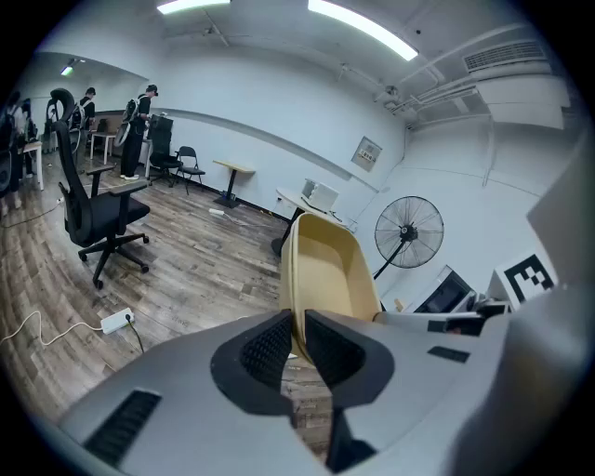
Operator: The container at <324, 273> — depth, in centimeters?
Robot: 17.5 cm or so.
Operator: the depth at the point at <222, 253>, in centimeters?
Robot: Somewhere near 141.6 cm.
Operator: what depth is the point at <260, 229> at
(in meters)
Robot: Approximately 2.265 m.
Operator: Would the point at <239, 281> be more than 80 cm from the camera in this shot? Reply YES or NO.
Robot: YES
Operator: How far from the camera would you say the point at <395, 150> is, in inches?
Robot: It's about 88.8 in away.
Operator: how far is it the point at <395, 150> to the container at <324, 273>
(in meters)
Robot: Around 3.447 m.
